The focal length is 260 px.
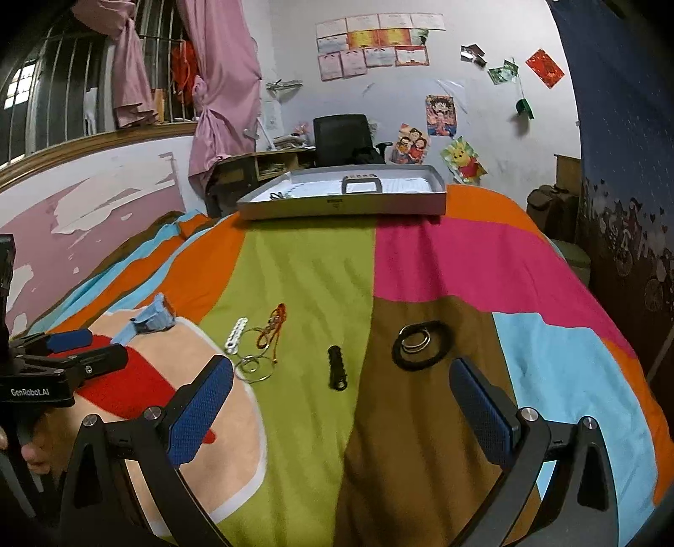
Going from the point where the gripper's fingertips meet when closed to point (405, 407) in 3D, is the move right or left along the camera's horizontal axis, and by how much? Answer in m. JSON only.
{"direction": "right", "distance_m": 0.052}

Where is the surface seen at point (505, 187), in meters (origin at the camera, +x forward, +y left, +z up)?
(1.812, -1.448, 0.839)

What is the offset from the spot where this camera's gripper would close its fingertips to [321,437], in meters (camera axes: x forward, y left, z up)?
(0.047, 0.015, -0.084)

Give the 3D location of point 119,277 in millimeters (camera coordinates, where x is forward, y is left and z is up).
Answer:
(622, 725, 21)

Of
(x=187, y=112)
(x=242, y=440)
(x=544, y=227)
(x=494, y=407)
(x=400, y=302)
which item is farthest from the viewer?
(x=187, y=112)

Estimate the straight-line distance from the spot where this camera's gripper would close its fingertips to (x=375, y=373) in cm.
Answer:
11.2

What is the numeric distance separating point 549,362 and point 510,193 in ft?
7.45

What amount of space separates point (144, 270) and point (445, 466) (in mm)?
925

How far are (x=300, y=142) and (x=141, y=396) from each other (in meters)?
2.04

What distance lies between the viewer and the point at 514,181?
1753 mm

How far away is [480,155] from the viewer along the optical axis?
69.01 inches

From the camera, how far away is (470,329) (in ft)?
0.72

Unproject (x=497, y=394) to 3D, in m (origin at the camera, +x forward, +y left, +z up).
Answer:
(0.072, -0.055, -0.039)

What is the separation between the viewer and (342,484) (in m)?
0.14

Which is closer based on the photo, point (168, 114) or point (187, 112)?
point (168, 114)

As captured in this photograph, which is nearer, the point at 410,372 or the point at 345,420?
the point at 345,420

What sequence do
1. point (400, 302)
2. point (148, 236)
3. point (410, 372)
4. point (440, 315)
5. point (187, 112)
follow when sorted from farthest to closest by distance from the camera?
point (187, 112) > point (148, 236) > point (400, 302) > point (440, 315) > point (410, 372)

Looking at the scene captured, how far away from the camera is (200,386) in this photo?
78 millimetres

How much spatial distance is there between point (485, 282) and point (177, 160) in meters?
1.44

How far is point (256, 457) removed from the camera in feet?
0.51

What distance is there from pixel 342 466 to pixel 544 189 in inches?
62.52

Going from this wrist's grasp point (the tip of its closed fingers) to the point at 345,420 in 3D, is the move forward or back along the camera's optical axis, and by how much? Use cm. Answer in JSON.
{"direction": "forward", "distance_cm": 6.2}

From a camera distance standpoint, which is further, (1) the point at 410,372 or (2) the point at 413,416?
(1) the point at 410,372

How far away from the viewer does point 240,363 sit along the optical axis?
0.26m

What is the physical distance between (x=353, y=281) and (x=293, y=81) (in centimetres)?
236.2

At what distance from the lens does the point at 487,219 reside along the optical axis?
350 mm

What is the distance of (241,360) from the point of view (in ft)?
0.86
